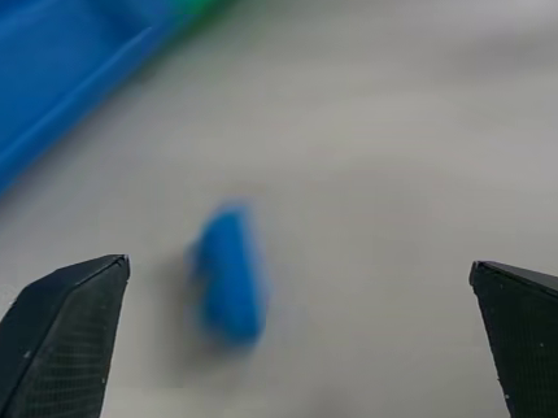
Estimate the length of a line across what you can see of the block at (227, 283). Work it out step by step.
Physical size: about 3.7 cm
Edge pixels: (217, 213), (237, 346)
Apparent size = sqrt((237 - 217)^2 + (346 - 213)^2) = 134 px
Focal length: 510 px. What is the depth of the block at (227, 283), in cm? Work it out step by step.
Depth = focal length * physical size / apparent size = 510 * 3.7 / 134 = 14.1 cm
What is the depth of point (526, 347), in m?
0.08
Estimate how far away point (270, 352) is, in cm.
12.6
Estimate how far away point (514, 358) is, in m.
0.08
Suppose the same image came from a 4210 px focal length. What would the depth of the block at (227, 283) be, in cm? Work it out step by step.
Depth = focal length * physical size / apparent size = 4210 * 3.7 / 134 = 116.2 cm
